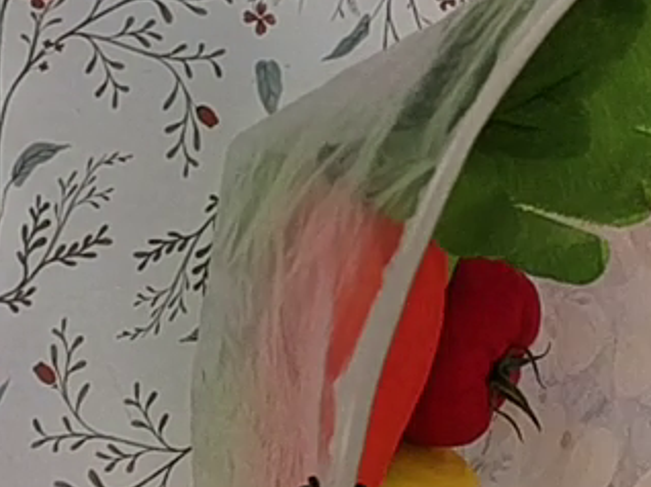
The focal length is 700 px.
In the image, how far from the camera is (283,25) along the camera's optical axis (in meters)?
0.317

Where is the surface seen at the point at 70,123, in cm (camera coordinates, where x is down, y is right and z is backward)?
(-4.9, -10.9, -28.2)

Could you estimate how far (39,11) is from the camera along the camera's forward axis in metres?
0.278

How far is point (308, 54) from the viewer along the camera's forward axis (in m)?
0.320

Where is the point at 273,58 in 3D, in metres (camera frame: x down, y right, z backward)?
(-0.086, -0.024, -0.315)

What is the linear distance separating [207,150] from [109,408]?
0.121 meters

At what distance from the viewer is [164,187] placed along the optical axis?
296 mm

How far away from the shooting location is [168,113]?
0.975 feet

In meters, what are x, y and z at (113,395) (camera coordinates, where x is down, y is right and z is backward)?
(0.066, -0.090, -0.285)

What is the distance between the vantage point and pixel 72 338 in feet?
0.918

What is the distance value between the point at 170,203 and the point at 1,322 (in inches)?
3.53

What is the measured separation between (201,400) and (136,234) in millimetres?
75

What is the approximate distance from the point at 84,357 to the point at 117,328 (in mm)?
19

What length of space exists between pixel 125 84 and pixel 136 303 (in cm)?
9.5

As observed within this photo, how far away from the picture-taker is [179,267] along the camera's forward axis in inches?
11.68

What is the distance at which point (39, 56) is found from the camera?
0.278 metres

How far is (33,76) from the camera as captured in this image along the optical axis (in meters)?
0.277
